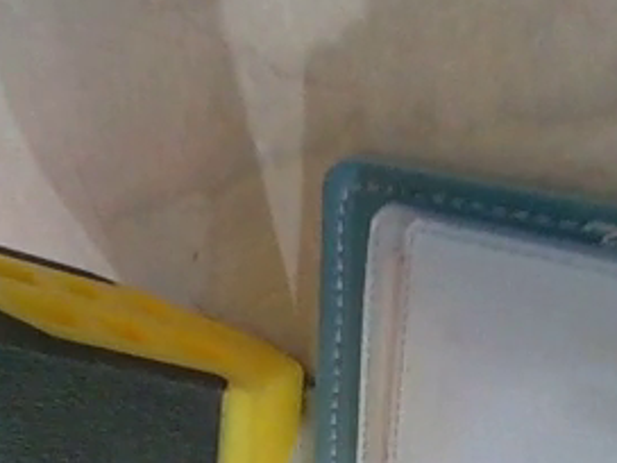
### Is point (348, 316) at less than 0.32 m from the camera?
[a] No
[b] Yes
[b] Yes

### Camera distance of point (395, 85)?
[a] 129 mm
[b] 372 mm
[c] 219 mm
[a] 129 mm

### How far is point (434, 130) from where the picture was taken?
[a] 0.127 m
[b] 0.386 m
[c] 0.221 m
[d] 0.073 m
[a] 0.127 m

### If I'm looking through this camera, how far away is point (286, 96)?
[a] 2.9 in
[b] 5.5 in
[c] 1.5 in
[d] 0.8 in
[b] 5.5 in

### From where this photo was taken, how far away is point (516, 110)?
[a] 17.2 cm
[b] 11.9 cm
[b] 11.9 cm

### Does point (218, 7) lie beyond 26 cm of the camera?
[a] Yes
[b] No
[b] No

